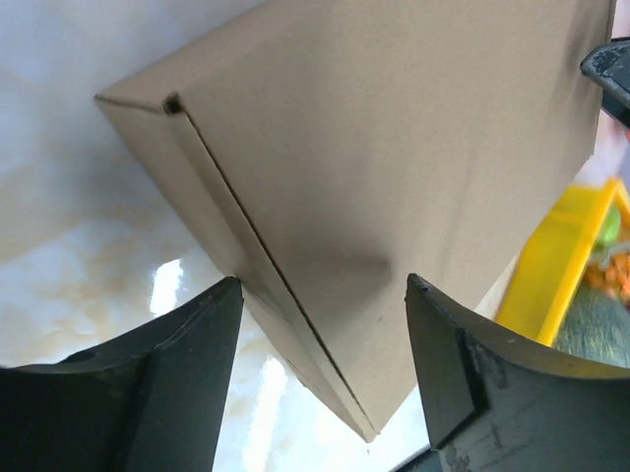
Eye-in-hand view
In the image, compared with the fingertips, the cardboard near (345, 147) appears higher.
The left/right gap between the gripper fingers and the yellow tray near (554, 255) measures 24.4 cm to the right.
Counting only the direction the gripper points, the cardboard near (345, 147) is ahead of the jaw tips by 1.2 cm.
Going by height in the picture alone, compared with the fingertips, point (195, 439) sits lower.
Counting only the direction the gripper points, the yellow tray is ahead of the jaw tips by 16.4 cm.
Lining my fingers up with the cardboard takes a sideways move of 0.6 cm to the right.
